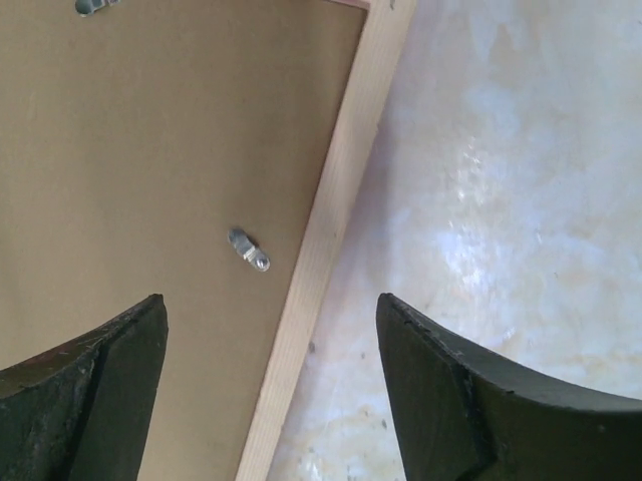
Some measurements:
The off-center distance of the small metal clip @ (243, 245) from the gripper centerline is 15mm left.
The small metal clip @ (243, 245) has a depth from the camera of 204mm.
